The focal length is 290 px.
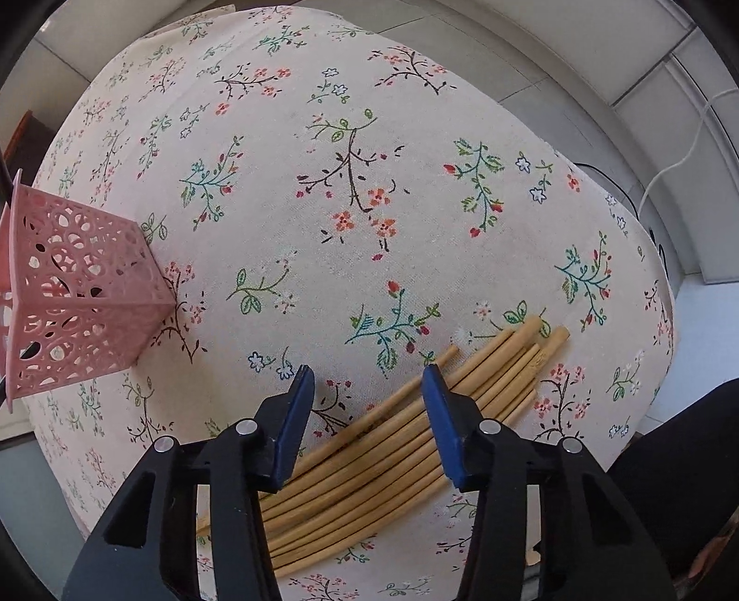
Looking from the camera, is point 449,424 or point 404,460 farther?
point 404,460

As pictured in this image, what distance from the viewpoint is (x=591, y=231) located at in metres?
0.12

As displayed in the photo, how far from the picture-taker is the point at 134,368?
0.14 meters

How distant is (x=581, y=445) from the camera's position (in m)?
0.06

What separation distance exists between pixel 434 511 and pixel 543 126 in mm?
590

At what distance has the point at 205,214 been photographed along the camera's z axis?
135 mm

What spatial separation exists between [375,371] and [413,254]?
0.06 meters

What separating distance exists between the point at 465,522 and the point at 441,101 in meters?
0.24

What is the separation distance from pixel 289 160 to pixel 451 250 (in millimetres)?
94

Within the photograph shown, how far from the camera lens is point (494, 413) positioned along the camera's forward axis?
0.398 feet

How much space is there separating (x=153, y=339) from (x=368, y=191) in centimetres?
14.8

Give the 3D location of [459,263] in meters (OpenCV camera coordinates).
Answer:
(0.042, -0.017, 0.128)

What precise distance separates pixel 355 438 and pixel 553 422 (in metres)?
0.11

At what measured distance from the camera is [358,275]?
0.13 m

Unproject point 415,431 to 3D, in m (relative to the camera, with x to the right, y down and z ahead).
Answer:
(0.021, 0.061, 0.123)

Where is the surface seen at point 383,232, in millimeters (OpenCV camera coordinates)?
(6, -31, 130)

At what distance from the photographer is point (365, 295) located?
0.426ft

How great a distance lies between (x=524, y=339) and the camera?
0.12 m

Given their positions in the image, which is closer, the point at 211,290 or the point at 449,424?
the point at 449,424

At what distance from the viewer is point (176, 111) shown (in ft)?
0.46
